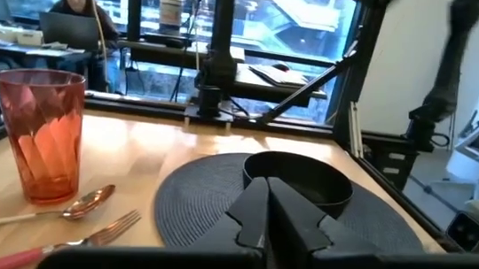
Would you be wrong to say the cup is in neither the centre nor the left of the picture?
=> Yes.
Does a rightward nudge carry the cup toward the centre or away from the centre of the image?
=> Toward the centre.
